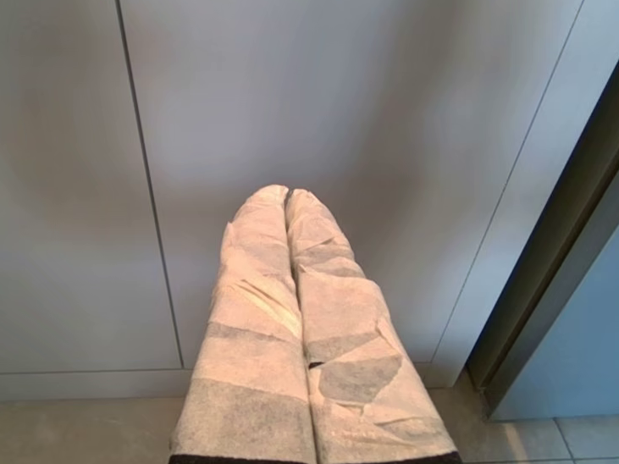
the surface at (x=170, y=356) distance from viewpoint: 983 millimetres
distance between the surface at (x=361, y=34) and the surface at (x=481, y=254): 423 millimetres
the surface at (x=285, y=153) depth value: 685 millimetres
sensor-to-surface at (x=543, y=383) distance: 1017 millimetres
